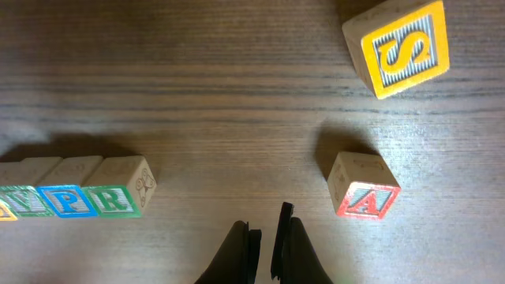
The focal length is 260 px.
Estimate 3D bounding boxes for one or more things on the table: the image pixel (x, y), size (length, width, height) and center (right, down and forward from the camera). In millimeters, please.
wooden alphabet block: [360, 185], [33, 30, 31], [68, 26, 165] mm

